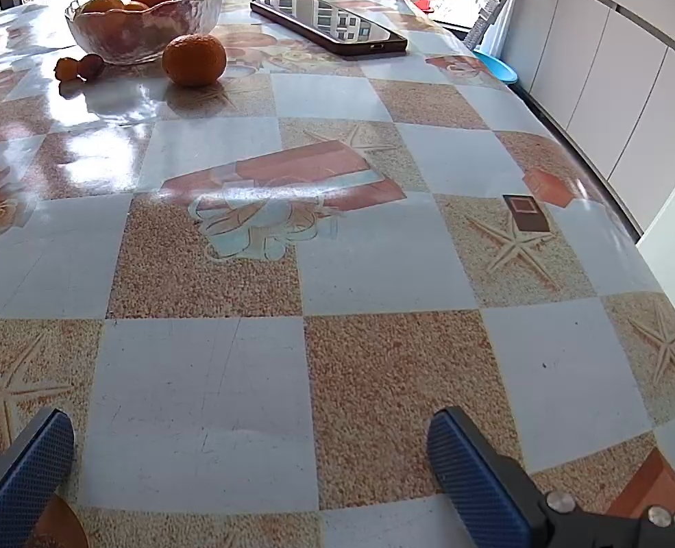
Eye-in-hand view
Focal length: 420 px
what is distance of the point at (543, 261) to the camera Approximately 0.174 meters
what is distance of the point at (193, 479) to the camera Approximately 0.098 meters
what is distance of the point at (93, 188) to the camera Approximately 0.163 meters
